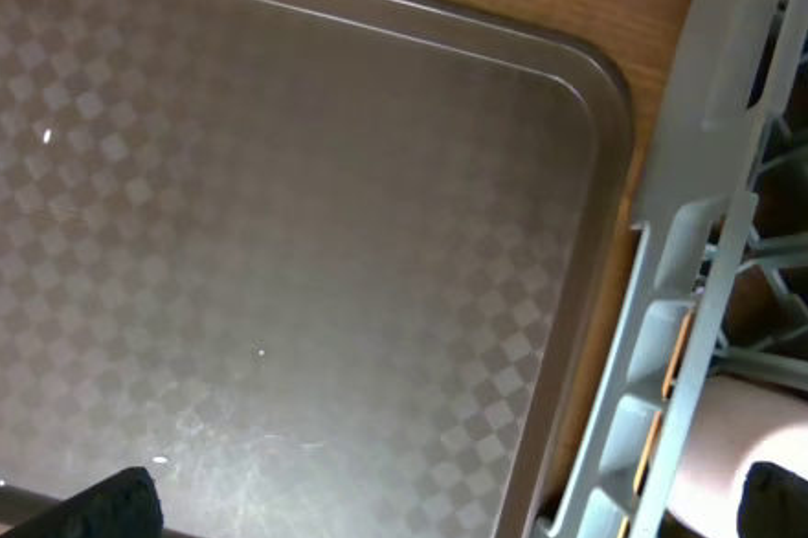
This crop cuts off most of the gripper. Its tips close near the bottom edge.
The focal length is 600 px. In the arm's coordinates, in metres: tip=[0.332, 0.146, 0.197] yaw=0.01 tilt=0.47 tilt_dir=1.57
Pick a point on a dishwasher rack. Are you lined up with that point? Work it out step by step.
Dishwasher rack: pixel (797, 344)
Where the gripper would land: (435, 385)
Offset right in the picture ≈ 0.174 m
Offset up in the picture ≈ 0.022 m
Picture right, in the arm's axes = (cos(yaw), sin(yaw)) = (cos(0.01), sin(0.01)) = (1.000, 0.010)
Picture up, in the arm's axes = (-sin(yaw), cos(yaw)) = (-0.010, 1.000)
Move = offset right · picture right + offset up · picture up = 0.174 · (1.000, 0.010) + 0.022 · (-0.010, 1.000) = (0.174, 0.024) m
Goal = tip + move = (0.332, 0.146) + (0.174, 0.024) = (0.506, 0.170) m
Length of the move = √(0.174² + 0.024²) = 0.176 m
Lined up (within 0.02 m)? 0.176 ≥ 0.02, so no
